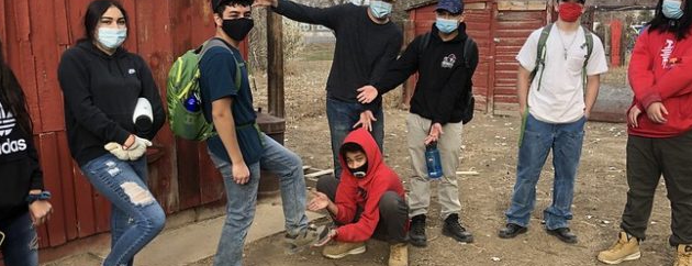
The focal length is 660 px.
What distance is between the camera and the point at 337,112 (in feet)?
16.5

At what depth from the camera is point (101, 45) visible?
11.4ft

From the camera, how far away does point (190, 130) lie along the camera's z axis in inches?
143

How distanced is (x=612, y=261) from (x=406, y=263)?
4.91 feet

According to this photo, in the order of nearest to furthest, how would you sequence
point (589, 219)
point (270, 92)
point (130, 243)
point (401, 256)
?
point (130, 243), point (401, 256), point (589, 219), point (270, 92)

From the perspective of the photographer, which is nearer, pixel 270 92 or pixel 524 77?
pixel 524 77

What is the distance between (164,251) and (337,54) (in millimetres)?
1974

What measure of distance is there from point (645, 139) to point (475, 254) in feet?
4.76

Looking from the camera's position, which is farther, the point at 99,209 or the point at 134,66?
the point at 99,209

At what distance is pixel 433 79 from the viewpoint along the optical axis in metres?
4.89

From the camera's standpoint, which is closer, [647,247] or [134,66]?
[134,66]

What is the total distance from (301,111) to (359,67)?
24.5 feet

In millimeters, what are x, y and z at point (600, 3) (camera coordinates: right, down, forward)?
(5477, -2781, 14240)

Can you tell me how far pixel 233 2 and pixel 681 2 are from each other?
9.37ft

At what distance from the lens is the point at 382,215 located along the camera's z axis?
446 cm

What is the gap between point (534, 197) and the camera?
17.5ft

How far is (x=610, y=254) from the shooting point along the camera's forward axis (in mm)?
4765

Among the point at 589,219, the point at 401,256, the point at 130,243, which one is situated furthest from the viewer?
the point at 589,219

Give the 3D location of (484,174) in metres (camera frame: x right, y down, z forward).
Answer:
(1.60, 0.47, 7.57)

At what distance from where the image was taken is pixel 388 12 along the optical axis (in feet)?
16.0

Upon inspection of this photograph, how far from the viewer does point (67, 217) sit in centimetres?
457

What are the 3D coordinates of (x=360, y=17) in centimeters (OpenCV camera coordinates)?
(11, -88, 496)

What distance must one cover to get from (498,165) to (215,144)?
5.07 m
